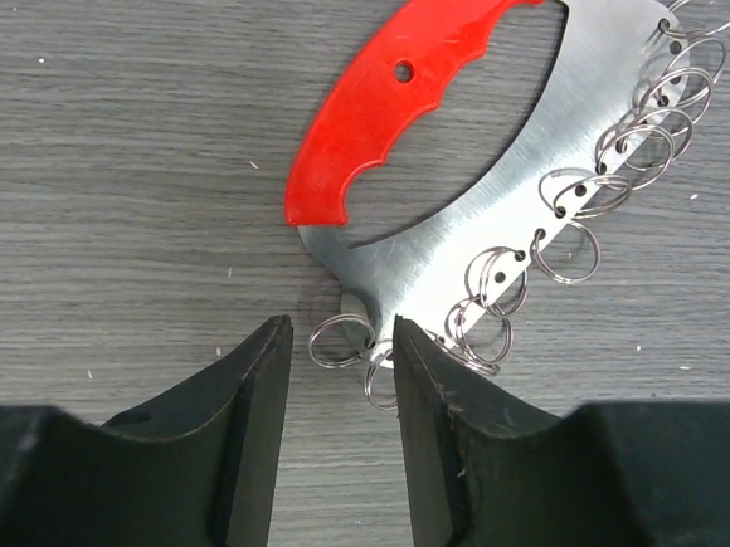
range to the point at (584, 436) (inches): 1.5
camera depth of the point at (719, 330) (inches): 7.4
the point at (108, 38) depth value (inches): 5.7
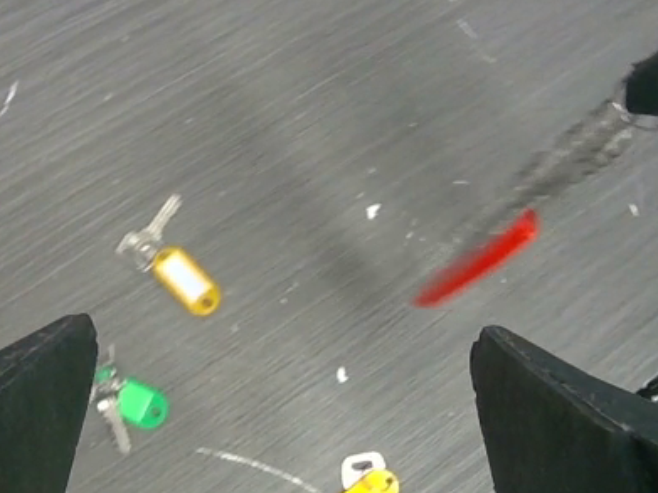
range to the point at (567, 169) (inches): 9.9
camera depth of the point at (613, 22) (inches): 19.5
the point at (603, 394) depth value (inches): 4.0
